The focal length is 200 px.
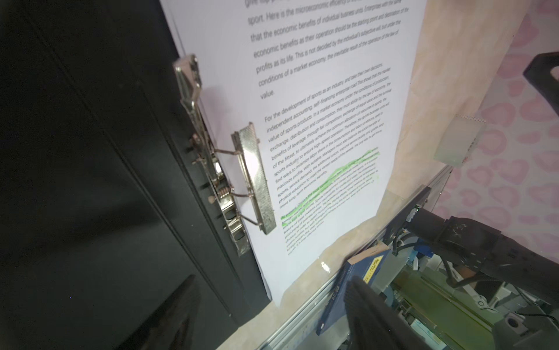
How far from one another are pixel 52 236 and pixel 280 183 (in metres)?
0.12

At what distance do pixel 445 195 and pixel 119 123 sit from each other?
92.0 cm

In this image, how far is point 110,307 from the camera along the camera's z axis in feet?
0.36

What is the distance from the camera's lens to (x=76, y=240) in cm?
8.7

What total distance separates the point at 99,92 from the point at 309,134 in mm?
121

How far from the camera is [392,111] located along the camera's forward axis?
0.21m

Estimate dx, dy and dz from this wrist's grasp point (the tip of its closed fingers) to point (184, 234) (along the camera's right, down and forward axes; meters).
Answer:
(-0.053, -0.017, 0.026)

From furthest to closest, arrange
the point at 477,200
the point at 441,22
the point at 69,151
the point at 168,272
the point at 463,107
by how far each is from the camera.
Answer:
the point at 477,200
the point at 463,107
the point at 441,22
the point at 168,272
the point at 69,151

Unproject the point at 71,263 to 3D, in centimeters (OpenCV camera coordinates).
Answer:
(-9.2, 3.8, 9.0)

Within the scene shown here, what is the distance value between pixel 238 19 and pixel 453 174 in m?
0.84

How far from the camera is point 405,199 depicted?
16.74 inches

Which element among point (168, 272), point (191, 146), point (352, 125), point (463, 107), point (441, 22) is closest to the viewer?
point (191, 146)

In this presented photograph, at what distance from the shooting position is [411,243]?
19.18 inches

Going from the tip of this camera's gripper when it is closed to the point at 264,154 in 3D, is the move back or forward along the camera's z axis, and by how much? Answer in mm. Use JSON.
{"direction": "forward", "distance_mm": 35}

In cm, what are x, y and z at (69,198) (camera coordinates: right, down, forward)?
(-8.3, 0.9, 8.0)

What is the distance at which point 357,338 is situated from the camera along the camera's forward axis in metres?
0.08

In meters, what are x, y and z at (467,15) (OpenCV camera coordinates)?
(0.239, -0.181, 0.238)

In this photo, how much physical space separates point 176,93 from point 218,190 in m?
0.05

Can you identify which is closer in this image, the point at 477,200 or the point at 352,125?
the point at 352,125

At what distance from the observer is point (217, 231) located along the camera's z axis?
0.441 feet

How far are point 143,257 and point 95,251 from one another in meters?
0.02

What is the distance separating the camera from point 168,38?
0.08 metres

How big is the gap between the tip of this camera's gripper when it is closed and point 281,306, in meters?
0.20

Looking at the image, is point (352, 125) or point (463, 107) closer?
point (352, 125)

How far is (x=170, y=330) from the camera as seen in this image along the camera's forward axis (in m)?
0.07

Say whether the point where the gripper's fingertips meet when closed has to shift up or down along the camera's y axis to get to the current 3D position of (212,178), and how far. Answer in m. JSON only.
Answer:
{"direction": "up", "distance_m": 0.049}

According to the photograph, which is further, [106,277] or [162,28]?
[106,277]
